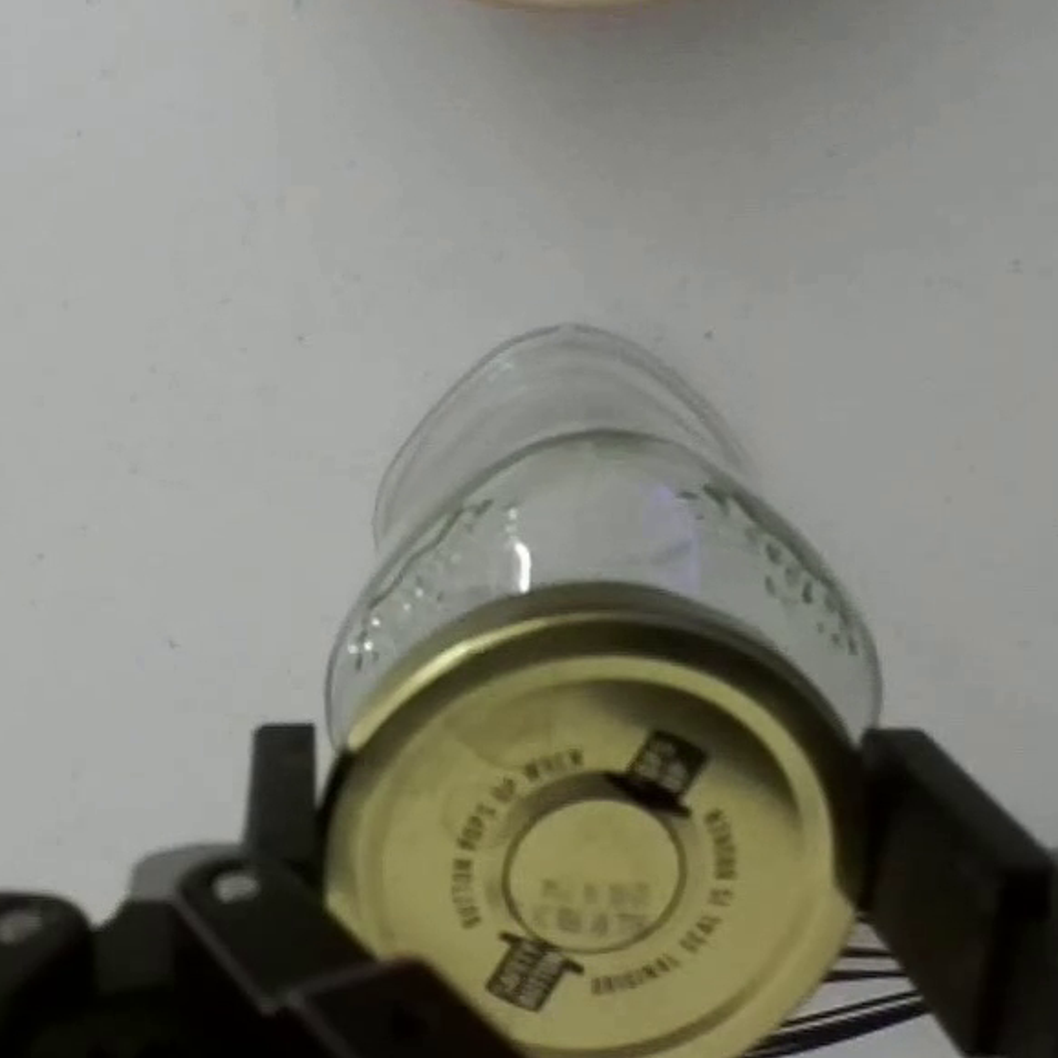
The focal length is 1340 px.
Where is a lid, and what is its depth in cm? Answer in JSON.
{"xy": [590, 808], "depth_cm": 16.2}
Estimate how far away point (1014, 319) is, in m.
0.312
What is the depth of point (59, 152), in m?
0.324
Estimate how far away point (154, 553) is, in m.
0.358
